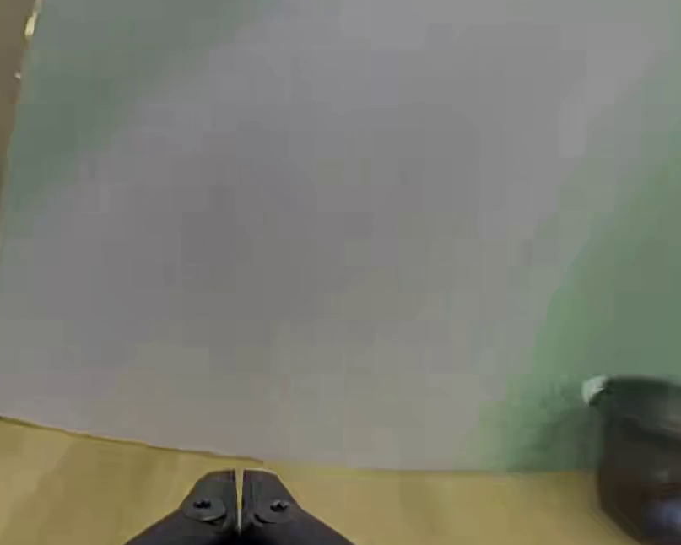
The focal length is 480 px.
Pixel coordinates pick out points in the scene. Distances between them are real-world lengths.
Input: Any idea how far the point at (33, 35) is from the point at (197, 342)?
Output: About 44.2 centimetres.
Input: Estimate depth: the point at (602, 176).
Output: About 69.3 centimetres.
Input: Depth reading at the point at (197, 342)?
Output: About 54.1 centimetres.
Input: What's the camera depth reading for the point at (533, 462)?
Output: About 68.3 centimetres.
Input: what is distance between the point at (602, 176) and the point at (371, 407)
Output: About 50.1 centimetres.
